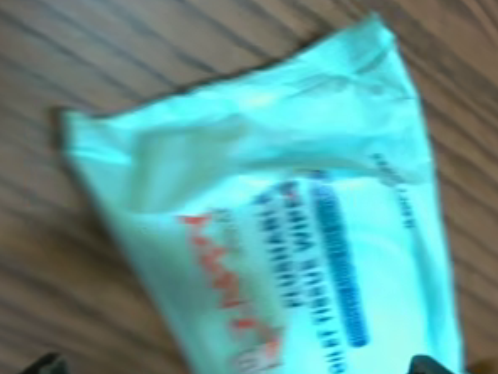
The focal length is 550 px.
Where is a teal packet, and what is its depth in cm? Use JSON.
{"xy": [259, 179], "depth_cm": 12.6}
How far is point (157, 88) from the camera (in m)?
0.128
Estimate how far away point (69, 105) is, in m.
0.121
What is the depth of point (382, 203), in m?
0.138
